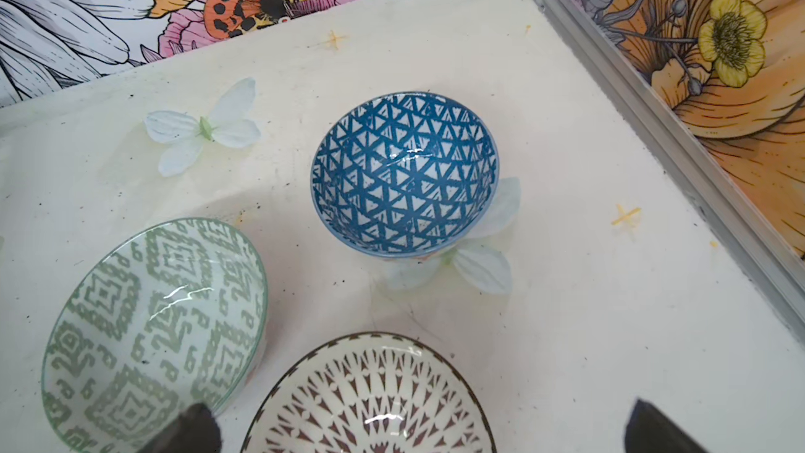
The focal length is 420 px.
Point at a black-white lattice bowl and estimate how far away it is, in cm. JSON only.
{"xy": [369, 445], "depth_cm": 22.1}
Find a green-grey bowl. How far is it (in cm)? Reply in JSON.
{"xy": [151, 335], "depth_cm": 26.8}
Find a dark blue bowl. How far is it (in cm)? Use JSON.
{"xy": [404, 170], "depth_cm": 30.8}
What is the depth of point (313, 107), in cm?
37.7
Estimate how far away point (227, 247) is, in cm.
26.2
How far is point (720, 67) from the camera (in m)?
0.335
